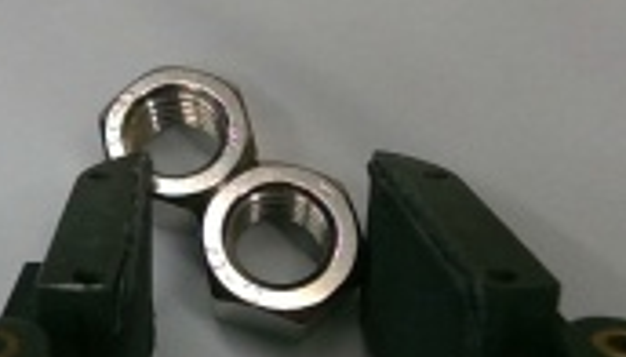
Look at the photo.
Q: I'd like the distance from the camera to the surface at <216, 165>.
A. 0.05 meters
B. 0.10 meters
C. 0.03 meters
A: B.
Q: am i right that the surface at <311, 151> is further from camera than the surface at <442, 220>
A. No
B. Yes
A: B.
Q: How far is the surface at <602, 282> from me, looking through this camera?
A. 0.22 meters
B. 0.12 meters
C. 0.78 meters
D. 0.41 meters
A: B.
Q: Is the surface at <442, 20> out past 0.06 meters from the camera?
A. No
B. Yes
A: B.
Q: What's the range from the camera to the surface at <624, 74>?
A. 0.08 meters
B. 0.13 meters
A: B.
